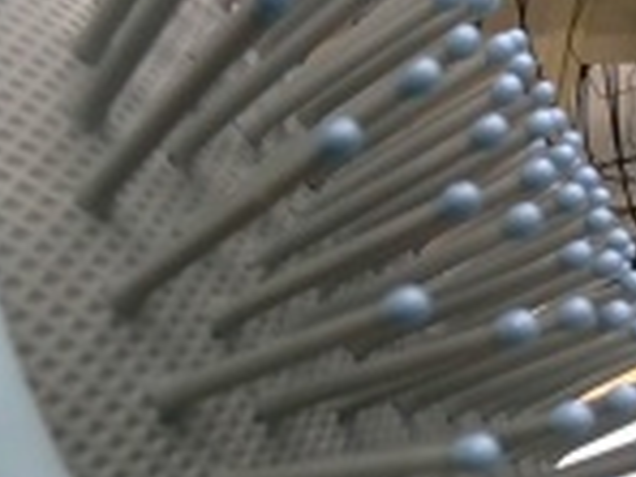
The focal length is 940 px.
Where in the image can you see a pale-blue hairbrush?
[122, 436]

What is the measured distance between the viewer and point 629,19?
5.013 ft

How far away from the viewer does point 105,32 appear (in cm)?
5.2

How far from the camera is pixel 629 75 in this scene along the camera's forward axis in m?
1.63

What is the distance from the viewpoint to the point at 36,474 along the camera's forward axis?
42mm
